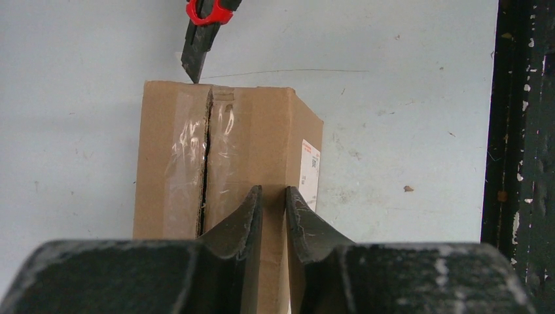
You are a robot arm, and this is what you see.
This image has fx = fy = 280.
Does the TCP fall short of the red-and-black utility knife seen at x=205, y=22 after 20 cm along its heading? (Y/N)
N.
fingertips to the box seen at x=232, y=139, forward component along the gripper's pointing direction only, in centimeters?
2.2 cm.
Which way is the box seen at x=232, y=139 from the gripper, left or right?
Left.
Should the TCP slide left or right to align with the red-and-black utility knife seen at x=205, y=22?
Left.
